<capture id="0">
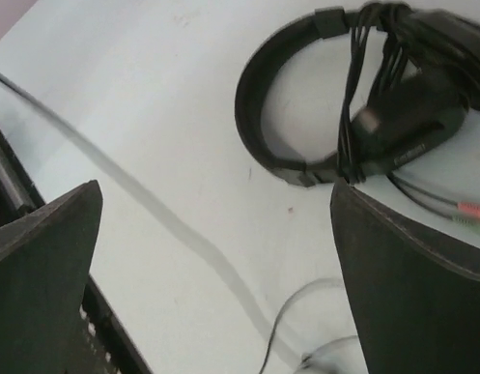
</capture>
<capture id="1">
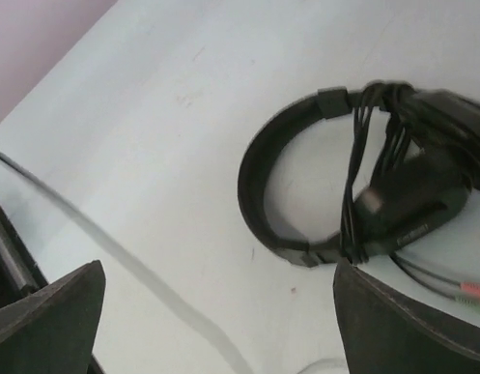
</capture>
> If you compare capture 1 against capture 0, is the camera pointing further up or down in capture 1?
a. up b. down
a. up
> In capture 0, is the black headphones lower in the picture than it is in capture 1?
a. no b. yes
a. no
